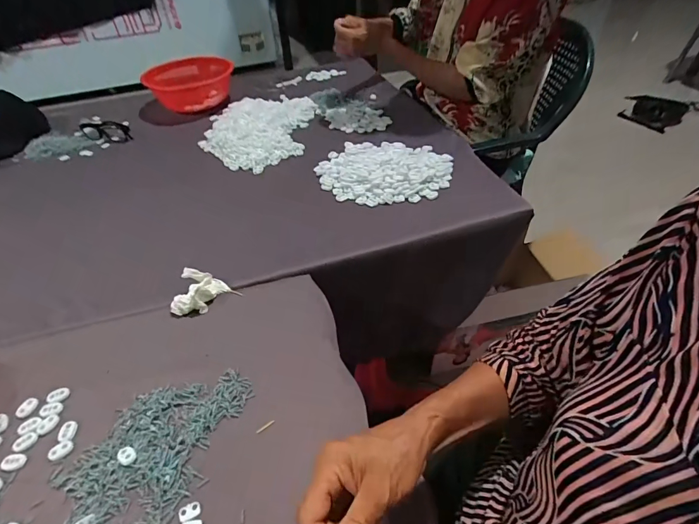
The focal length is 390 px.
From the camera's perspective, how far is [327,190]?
0.76 m

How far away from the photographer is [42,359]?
0.49 metres

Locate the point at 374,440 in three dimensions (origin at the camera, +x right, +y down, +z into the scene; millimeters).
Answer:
(19, 133, 293)

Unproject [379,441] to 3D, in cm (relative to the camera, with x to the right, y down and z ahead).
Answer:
(2.2, 13.4, 29.3)

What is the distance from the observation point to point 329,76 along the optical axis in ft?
3.91

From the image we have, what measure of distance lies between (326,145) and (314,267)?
367 millimetres

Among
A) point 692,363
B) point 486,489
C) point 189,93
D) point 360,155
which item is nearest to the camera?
point 692,363

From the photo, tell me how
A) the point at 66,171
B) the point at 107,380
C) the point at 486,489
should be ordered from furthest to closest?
the point at 66,171 > the point at 107,380 > the point at 486,489

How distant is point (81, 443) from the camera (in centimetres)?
41.7

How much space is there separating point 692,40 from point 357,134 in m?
2.19

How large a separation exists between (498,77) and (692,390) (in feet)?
2.50

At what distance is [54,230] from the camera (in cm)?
65.9

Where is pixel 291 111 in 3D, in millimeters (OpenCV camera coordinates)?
(-146, -383, 995)

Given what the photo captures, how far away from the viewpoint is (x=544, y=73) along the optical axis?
85.2 cm

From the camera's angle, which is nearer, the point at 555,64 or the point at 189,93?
the point at 555,64

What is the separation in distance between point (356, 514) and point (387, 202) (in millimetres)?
531

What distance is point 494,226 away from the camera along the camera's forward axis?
667 mm

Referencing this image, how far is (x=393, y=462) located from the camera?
0.28 m

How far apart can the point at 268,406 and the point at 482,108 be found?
749 mm

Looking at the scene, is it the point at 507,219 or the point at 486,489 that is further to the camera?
the point at 507,219

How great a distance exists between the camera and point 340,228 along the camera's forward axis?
68.1 centimetres

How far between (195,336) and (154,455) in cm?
15.1

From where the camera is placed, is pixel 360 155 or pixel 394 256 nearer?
pixel 394 256
